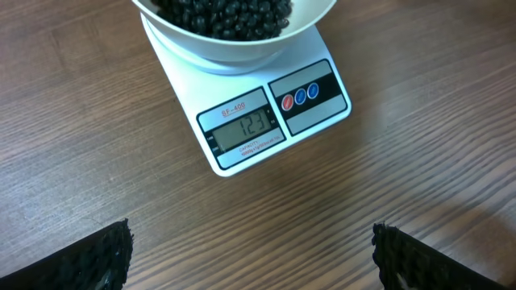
The bean-filled bowl at (230, 31) is the target; the vertical direction the display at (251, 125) needs to travel in the image is up.
The move from the small white digital scale at (259, 109) to the display at (251, 125) in camera left/right, up/down and forward/back is 0.7 centimeters to the left, 1.5 centimeters down and 0.1 centimeters back.
